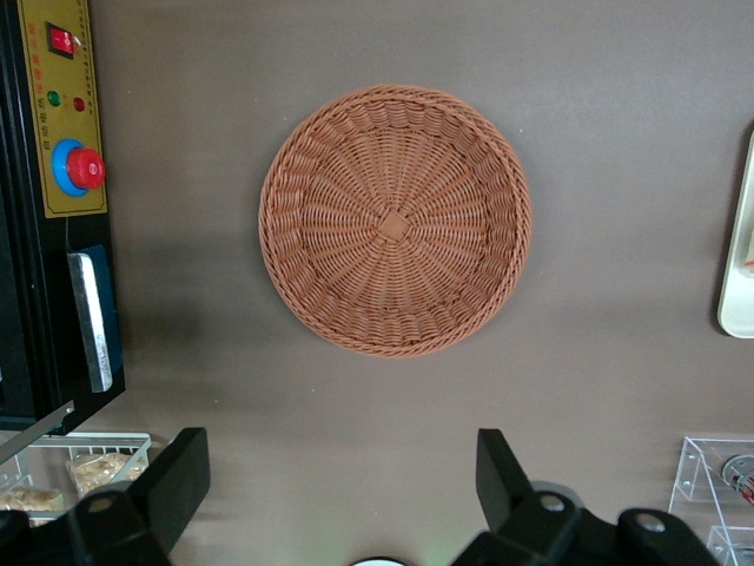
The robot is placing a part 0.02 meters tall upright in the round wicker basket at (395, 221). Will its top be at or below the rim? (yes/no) Yes.
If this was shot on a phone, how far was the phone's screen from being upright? ~75°.
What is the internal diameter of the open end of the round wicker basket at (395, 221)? ~0.27 meters.
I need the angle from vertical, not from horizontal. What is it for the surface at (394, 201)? ~89°.
